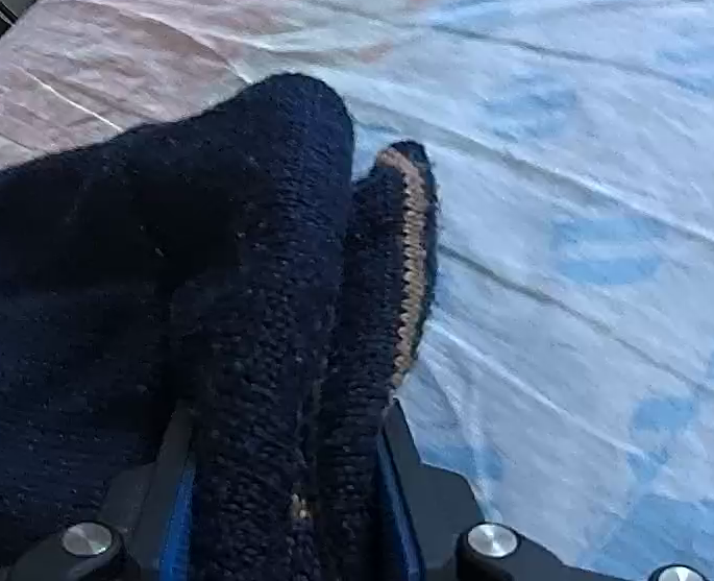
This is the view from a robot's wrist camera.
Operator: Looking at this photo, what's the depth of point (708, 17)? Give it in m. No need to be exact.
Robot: 0.16 m
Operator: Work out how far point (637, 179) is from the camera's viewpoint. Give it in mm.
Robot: 149 mm
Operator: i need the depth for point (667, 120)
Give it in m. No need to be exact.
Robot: 0.15 m
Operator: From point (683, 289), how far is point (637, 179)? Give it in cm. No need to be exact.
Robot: 3 cm
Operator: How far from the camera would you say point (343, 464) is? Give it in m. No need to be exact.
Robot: 0.10 m
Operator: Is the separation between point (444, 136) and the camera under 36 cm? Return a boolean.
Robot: true
